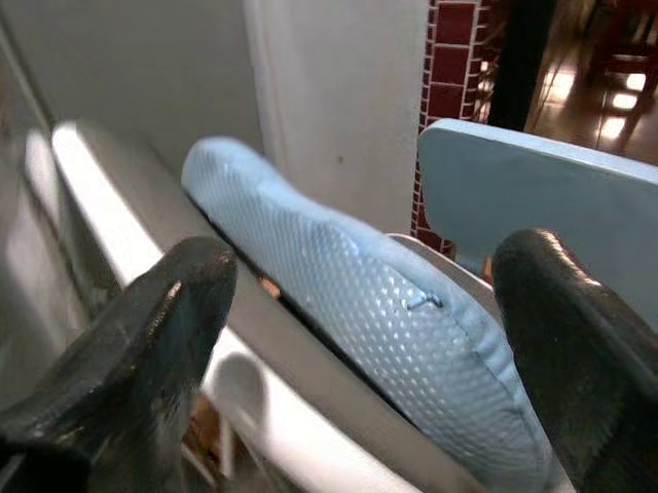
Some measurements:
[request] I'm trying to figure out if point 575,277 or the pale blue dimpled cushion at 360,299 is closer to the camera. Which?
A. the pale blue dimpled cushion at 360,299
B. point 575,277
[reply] B.
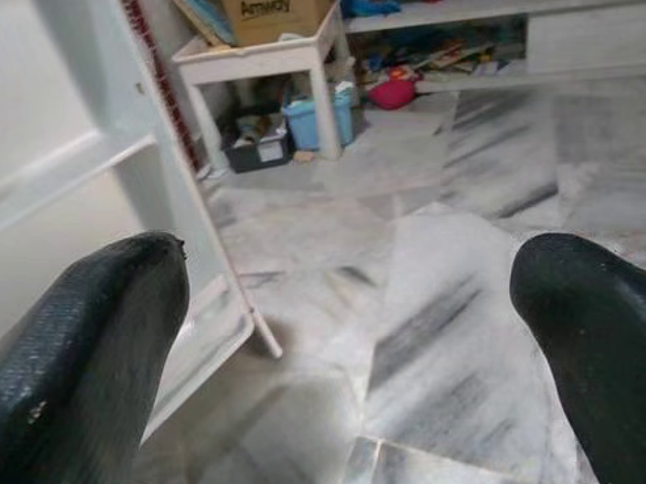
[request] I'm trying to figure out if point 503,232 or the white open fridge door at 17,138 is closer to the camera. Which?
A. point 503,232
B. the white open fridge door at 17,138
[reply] B.
